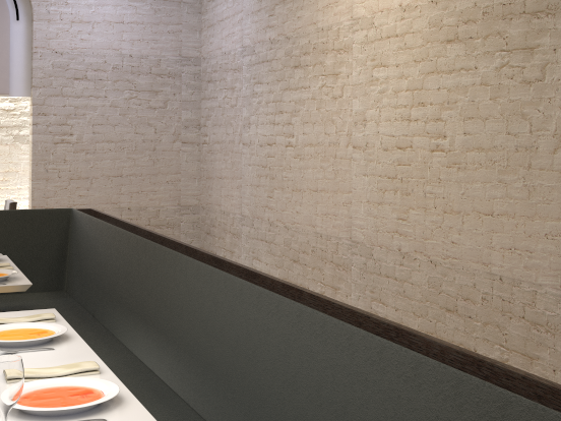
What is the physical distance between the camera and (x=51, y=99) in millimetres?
10160

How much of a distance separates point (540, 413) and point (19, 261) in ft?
16.4

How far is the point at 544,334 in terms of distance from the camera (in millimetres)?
5102

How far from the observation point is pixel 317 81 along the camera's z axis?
25.5 feet

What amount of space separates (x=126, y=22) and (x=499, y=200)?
6.24 m

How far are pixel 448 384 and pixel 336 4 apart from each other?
5764mm

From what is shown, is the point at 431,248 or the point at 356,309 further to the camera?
the point at 431,248

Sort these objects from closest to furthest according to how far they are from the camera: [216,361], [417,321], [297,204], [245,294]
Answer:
[245,294], [216,361], [417,321], [297,204]

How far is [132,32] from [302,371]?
27.4 feet

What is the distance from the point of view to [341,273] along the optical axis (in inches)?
293

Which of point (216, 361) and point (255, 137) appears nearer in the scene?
point (216, 361)

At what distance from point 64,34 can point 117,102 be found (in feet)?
3.18

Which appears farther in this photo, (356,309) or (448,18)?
(448,18)

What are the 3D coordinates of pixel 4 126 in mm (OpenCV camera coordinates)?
(-3458, -1060, 11418)

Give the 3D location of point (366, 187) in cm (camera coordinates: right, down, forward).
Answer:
(67, -18, 700)

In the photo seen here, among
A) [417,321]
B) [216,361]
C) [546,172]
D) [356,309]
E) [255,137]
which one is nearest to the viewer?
[356,309]

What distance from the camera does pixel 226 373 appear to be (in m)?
3.30

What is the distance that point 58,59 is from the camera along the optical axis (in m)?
10.1

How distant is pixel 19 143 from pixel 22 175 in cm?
40

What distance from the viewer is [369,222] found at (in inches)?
275

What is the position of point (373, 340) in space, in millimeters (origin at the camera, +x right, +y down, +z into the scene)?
(237, 327, 2319)

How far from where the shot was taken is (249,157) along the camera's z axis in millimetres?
9345

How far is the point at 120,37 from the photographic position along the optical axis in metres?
10.4
